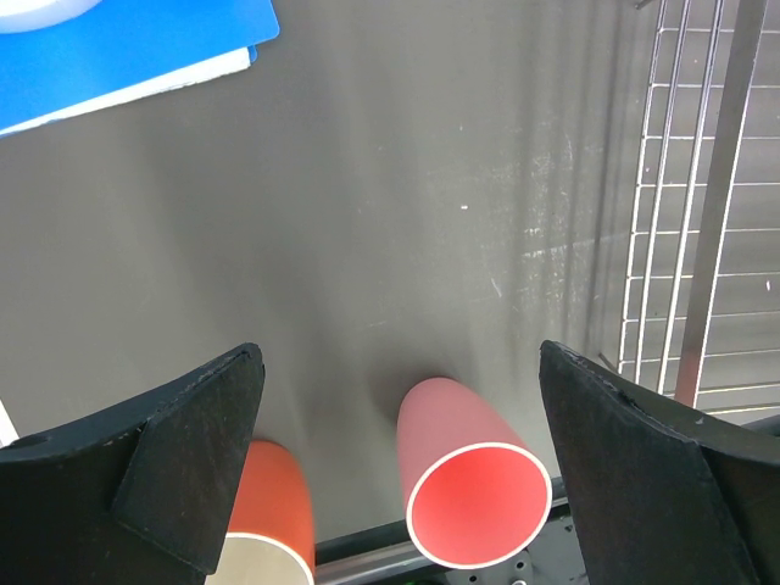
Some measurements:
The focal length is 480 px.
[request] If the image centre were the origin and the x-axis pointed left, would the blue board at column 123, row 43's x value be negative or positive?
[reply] positive
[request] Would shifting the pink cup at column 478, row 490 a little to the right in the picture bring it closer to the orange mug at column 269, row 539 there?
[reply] no
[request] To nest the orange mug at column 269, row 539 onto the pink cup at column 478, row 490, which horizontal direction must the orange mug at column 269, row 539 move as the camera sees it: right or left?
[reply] right
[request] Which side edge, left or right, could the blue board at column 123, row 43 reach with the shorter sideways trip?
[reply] left
